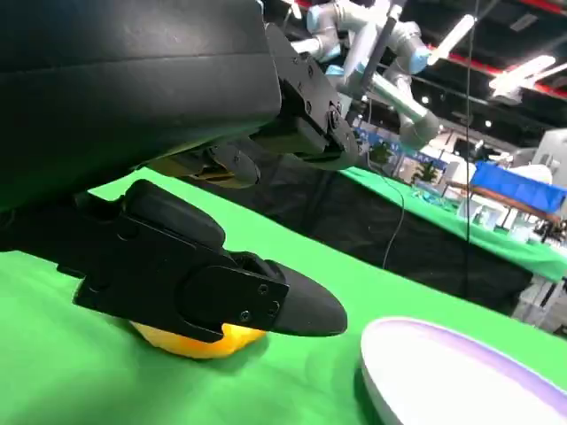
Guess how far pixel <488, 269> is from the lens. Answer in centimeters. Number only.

91.6

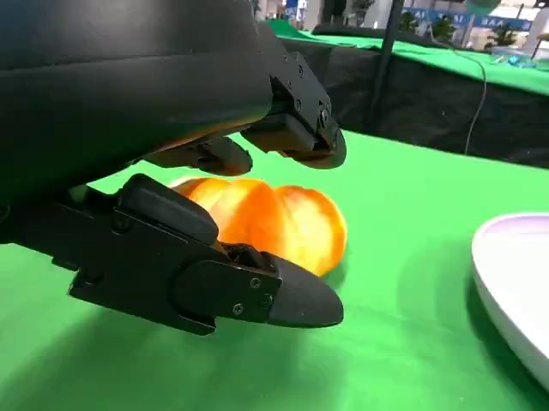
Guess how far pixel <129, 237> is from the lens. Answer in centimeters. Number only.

8.1

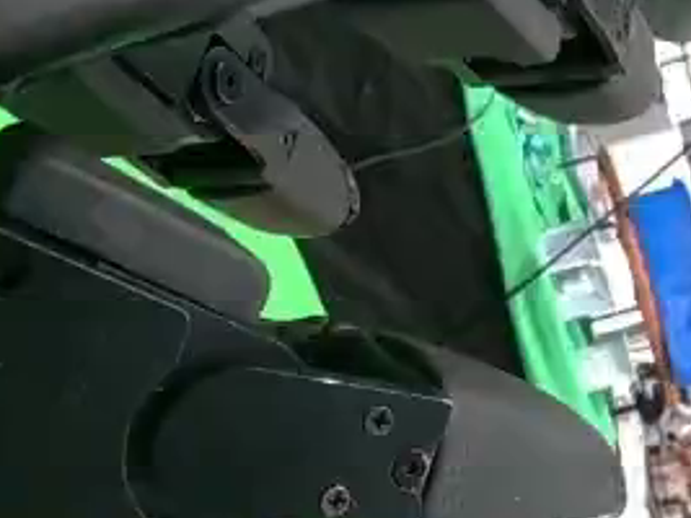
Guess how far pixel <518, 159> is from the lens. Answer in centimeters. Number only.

105.2

